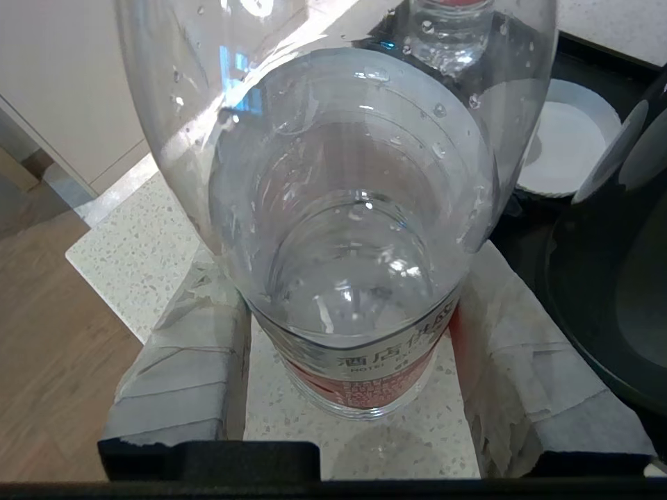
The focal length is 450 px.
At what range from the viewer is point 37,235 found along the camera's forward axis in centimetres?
132.9

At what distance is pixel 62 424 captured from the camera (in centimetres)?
107.0

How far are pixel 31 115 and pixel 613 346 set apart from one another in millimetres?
1403

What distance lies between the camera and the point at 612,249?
0.616 feet

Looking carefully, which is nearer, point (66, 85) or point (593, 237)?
point (593, 237)

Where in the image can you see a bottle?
[341,209]

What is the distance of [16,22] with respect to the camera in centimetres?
101.2

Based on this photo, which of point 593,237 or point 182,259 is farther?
point 182,259

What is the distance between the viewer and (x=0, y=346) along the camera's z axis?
1183 millimetres

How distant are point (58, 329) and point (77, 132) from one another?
583 mm

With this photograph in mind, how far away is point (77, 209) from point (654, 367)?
1.510m

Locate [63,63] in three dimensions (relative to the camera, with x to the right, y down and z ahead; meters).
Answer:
(-0.727, -0.502, 1.149)

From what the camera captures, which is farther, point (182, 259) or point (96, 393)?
point (96, 393)

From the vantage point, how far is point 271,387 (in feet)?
0.873

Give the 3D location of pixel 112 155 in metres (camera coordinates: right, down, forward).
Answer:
(-0.732, -0.315, 1.432)

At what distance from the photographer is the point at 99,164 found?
141.3 cm

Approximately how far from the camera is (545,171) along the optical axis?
293 millimetres

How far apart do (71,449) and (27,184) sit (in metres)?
0.891
